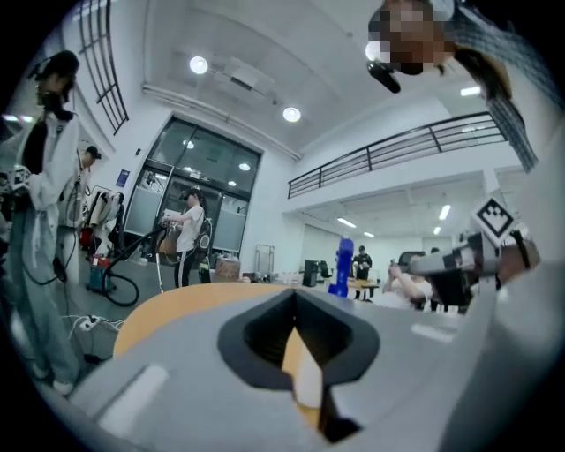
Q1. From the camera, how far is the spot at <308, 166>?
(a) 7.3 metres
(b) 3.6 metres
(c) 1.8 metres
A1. b

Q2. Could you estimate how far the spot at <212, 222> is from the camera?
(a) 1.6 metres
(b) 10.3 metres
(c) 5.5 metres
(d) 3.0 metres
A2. d

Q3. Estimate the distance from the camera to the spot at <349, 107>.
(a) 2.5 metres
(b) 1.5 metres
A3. a

